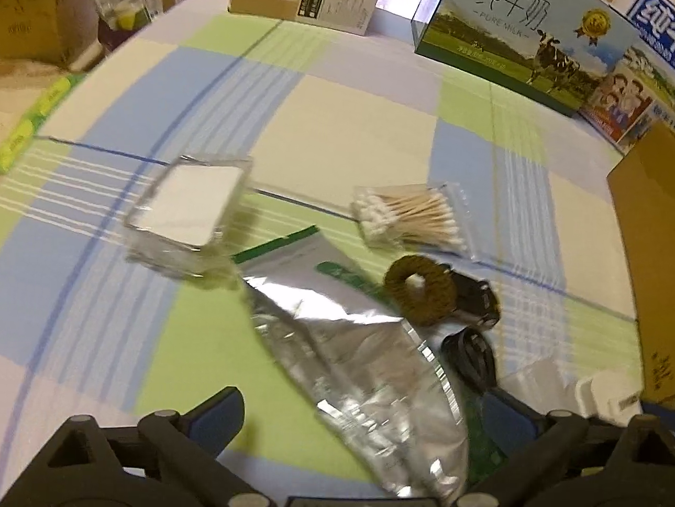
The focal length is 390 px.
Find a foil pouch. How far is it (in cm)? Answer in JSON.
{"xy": [376, 383], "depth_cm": 19.6}
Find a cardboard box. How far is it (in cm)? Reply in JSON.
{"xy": [525, 28], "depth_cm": 39.0}
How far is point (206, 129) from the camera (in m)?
0.282
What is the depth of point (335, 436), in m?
0.207
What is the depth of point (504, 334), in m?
0.277
